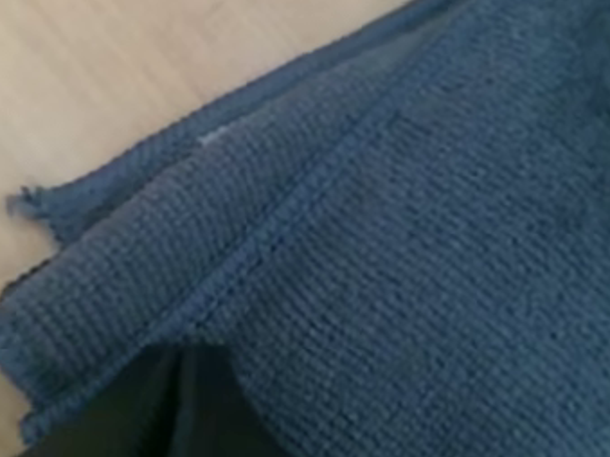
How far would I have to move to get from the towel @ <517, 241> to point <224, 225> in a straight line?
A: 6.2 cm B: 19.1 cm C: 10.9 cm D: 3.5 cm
A
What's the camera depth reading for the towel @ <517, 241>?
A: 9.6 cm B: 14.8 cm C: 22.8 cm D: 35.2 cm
B
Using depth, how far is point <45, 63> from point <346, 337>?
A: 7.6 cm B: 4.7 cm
A
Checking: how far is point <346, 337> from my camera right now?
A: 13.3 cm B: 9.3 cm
A
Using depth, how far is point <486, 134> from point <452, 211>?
2.0 cm
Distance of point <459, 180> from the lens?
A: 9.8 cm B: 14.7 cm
B
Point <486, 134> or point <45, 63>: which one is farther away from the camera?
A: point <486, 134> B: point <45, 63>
A
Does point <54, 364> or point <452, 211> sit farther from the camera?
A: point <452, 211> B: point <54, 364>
A
